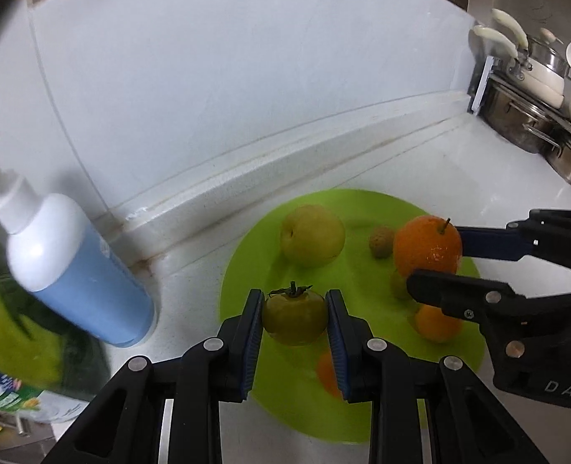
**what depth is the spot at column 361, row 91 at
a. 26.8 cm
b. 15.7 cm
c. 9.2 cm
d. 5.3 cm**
a. 26.8 cm

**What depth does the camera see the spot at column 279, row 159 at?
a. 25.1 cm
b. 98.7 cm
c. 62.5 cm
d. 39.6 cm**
a. 25.1 cm

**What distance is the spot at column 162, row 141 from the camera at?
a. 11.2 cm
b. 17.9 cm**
b. 17.9 cm

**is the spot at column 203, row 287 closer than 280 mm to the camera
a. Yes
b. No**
a. Yes

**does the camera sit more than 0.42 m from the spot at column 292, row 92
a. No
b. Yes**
a. No

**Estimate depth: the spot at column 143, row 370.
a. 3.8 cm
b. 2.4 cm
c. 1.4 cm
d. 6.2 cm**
d. 6.2 cm

